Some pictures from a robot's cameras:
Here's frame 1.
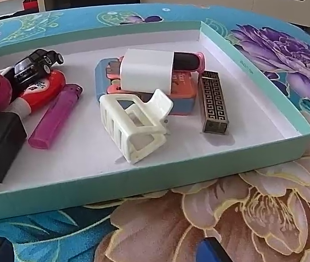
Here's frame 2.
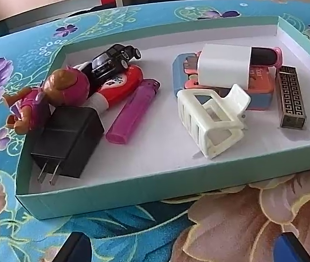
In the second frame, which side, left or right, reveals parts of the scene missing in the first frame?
Left
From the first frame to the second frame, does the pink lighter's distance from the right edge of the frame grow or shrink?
Shrink
